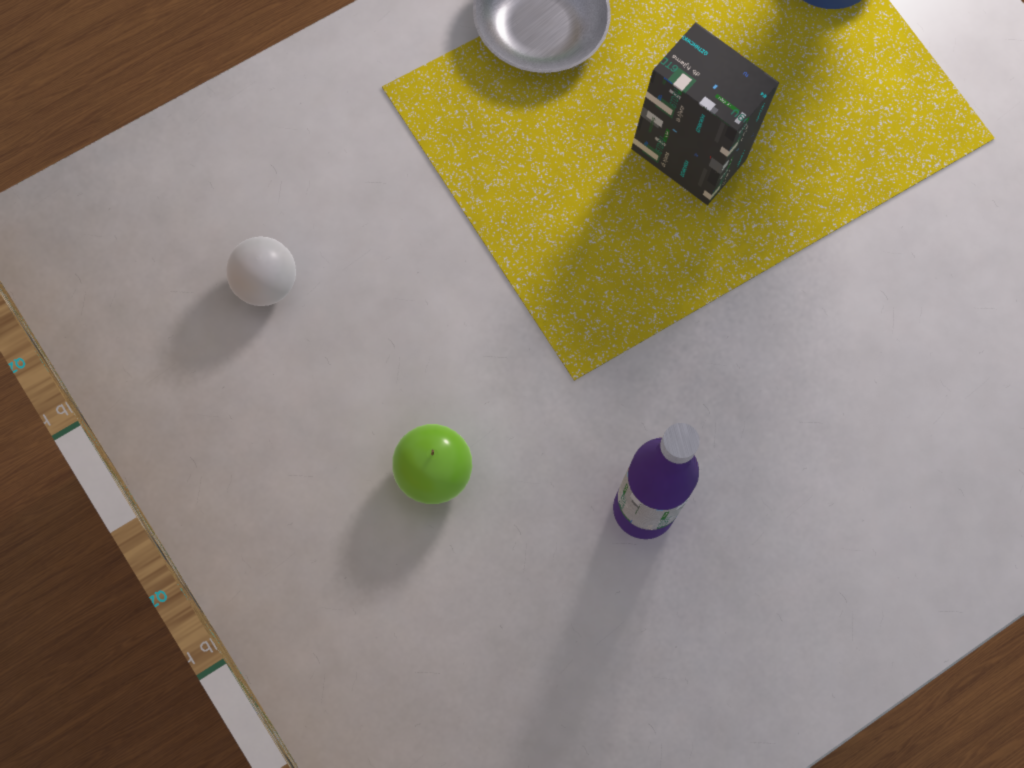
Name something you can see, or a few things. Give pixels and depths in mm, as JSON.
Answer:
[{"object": "bottle", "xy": [658, 483], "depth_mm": 1389}]

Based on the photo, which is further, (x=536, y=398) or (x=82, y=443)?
(x=536, y=398)

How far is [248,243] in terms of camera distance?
5.080 ft

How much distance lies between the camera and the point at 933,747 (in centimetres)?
237.2

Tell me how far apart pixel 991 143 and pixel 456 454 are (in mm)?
666

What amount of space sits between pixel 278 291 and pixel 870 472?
596 millimetres

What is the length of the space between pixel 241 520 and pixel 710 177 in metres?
0.562

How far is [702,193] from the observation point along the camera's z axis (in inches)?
64.41

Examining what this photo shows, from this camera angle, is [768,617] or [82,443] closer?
[82,443]

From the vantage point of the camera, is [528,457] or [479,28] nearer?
[528,457]

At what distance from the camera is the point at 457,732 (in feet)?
4.836

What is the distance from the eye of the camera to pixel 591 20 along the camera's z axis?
1.697 meters

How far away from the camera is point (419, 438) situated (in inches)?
58.73

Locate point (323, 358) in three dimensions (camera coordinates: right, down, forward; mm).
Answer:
(-183, -25, 1579)

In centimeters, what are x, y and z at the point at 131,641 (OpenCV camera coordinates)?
(-55.1, 37.3, 235.7)

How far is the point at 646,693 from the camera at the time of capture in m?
1.494

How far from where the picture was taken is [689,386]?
1591 mm

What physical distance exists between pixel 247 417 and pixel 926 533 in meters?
0.659
